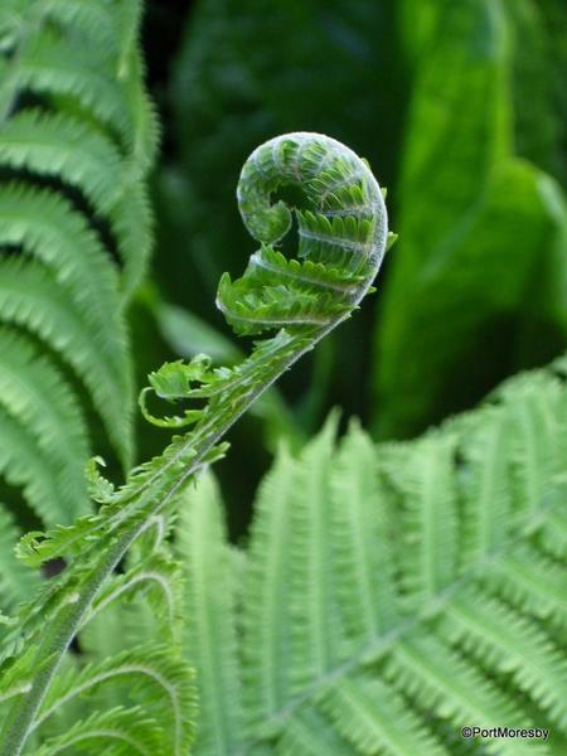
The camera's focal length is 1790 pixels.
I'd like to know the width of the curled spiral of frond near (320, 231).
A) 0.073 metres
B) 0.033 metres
B)
